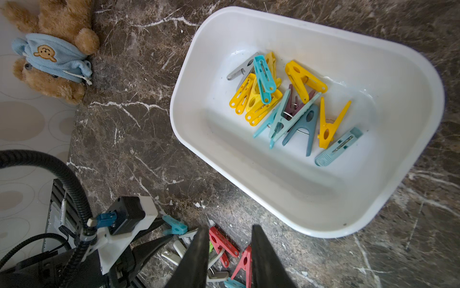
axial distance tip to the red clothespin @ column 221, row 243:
9.3 cm
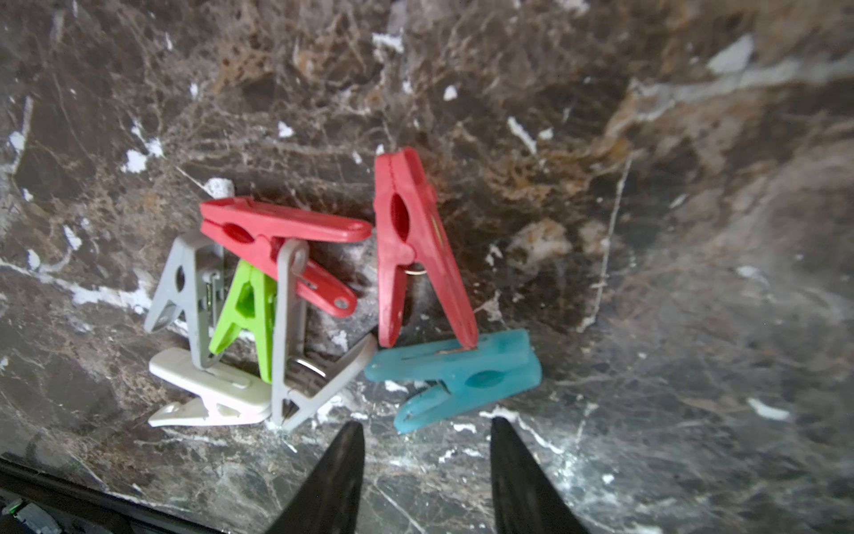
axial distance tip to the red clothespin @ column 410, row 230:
1.2 cm
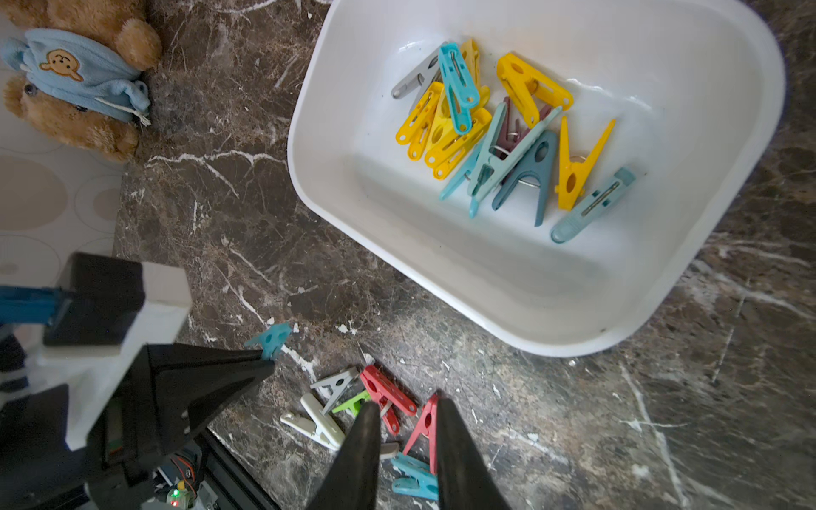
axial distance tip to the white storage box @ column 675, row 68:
10.1 cm
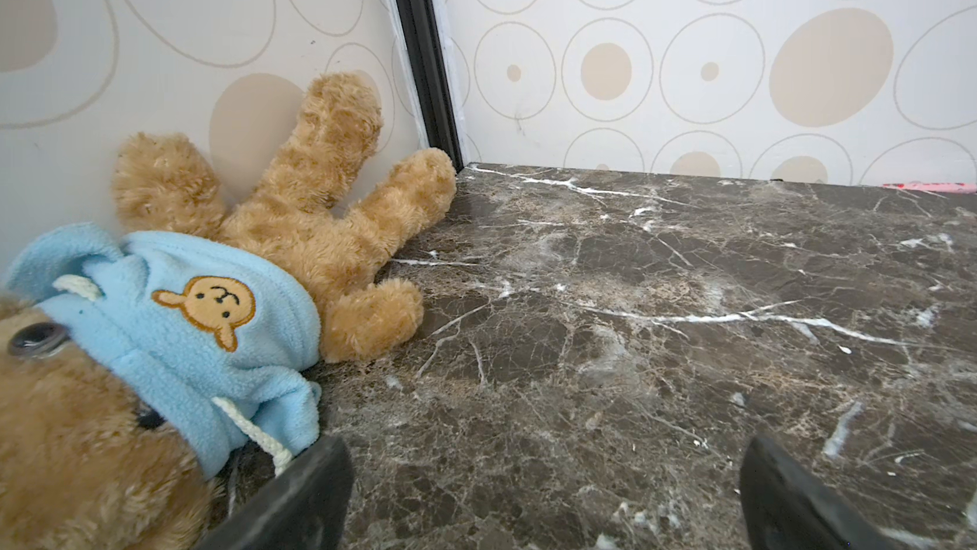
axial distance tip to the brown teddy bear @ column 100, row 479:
3.3 cm
